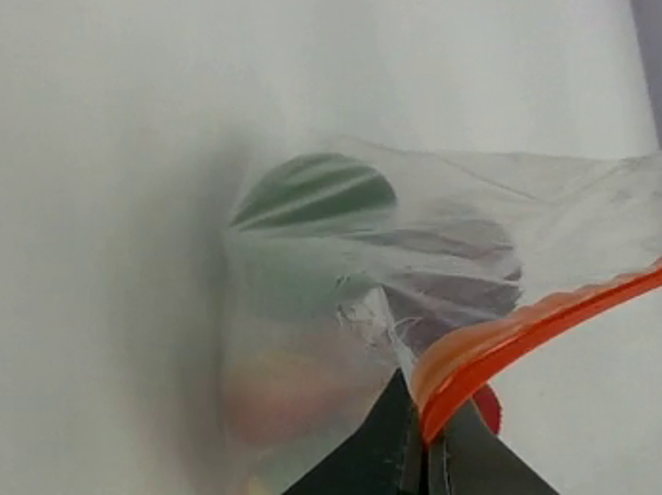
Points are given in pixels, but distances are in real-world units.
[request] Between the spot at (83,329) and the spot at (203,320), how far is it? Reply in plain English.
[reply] Around 2.2 inches, point to point.
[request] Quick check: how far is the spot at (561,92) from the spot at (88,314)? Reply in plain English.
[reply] About 16.6 inches.
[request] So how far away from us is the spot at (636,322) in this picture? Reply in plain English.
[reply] That's 23.1 inches.
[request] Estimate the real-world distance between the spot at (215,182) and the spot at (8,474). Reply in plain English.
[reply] Around 6.2 inches, point to point.
